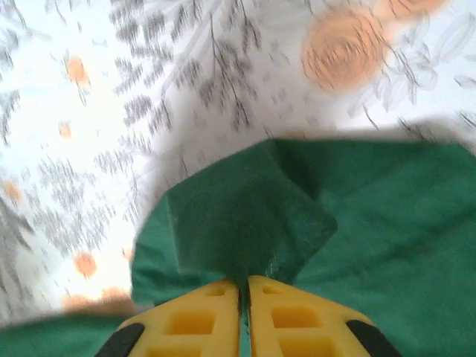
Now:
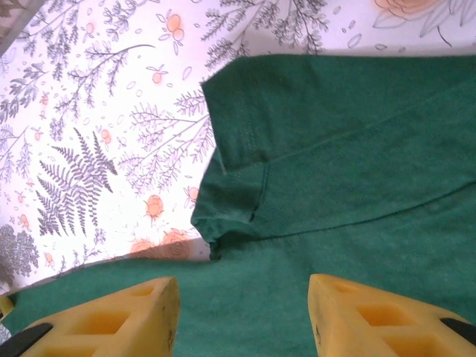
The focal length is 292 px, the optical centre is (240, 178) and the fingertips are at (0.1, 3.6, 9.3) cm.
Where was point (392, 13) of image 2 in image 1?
[321, 87]
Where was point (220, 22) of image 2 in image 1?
[135, 75]
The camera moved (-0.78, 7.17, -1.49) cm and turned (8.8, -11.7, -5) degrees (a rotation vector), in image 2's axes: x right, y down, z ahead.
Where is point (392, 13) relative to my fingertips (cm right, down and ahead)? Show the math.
Match in image 1: (321, 87)
Lens distortion: small
Corrected for the turn = (321, 87) rotated by (-8.8, 11.7, 5) degrees = (392, 139)
Shift in y = 139 − 13 = 126 px
Pixels from centre = 139 − 178 = -39 px
Depth = (focal length × move down − pixels from centre × move ahead) / shift = (292 × 7.17 − (-39) × (-1.49)) / 126 = (2093.64 − 58.11) / 126 = 2035.53 / 126 = 16.2 cm
Right of the camera ≈ 8.6 cm
Down from the camera ≈ -9.3 cm
From the fingertips = (right, down, depth) − fingertips = (8.6, -9.3, 16.2) − (0.1, 3.6, 9.3) = (8.5, -12.9, 6.9) cm
Between the fingers? no
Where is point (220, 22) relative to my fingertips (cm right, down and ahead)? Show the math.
Match in image 1: (135, 75)
Lens distortion: small
Corrected for the turn = (135, 75) rotated by (-8.8, 11.7, 5) degrees = (208, 121)
Shift in y = 121 − 22 = 99 px
Pixels from centre = 121 − 178 = -57 px
Depth = (focal length × move down − pixels from centre × move ahead) / shift = (292 × 7.17 − (-57) × (-1.49)) / 99 = (2093.64 − 84.93) / 99 = 2008.71 / 99 = 20.3 cm
Right of the camera = (x − centre x) × depth / focal length = (220 − 240) × 20.3 / 292 = -1.4 cm
Down from the camera = (y − centre y) × depth / focal length = (22 − 178) × 20.3 / 292 = -10.8 cm
From the fingertips = (right, down, depth) − fingertips = (-1.4, -10.8, 20.3) − (0.1, 3.6, 9.3) = (-1.5, -14.4, 11.0) cm
Between the fingers? no
